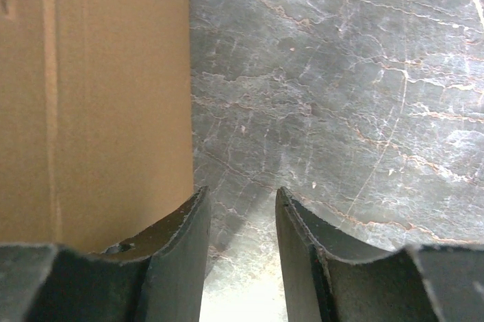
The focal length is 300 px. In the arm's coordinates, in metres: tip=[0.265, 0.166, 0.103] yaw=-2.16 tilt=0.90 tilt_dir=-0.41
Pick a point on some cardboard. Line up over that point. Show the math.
Cardboard: pixel (74, 148)
Going straight down, the gripper lands at: (269, 178)
Error right in the picture ≈ -0.064 m
Error up in the picture ≈ 0.021 m
Picture right, in the arm's axes = (cos(yaw), sin(yaw)) = (cos(-2.16), sin(-2.16)) = (-0.556, -0.831)
Picture up, in the arm's axes = (-sin(yaw), cos(yaw)) = (0.831, -0.556)
Move = error right * picture right + error up * picture up = -0.064 * (-0.556, -0.831) + 0.021 * (0.831, -0.556) = (0.053, 0.042) m
Target = tip + move = (0.265, 0.166) + (0.053, 0.042) = (0.318, 0.208) m
Distance to move = sqrt(0.053^2 + 0.042^2) = 0.068 m
Lined up before moving (within 0.02 m)? 0.068 >= 0.02, so no
